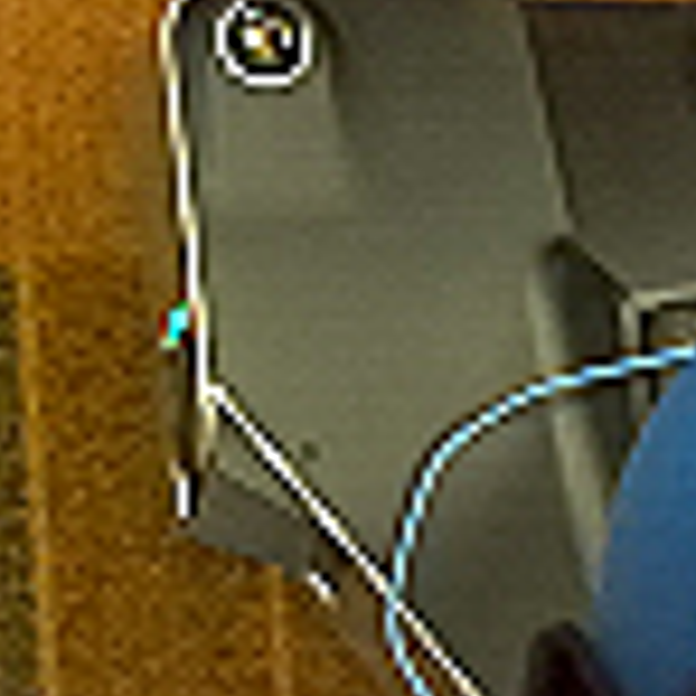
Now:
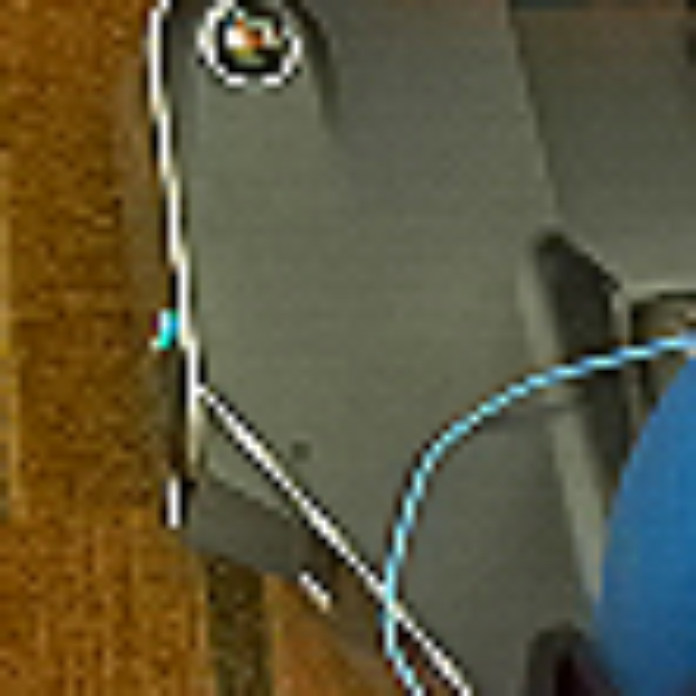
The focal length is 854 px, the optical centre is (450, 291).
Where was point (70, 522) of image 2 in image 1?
out of view
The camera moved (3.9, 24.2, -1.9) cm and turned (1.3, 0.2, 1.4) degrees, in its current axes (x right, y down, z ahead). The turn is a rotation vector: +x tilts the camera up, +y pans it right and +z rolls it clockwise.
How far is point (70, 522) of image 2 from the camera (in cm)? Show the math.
In image 1: out of view, so can't triangulate
Estimated depth ≈ 67.7 cm
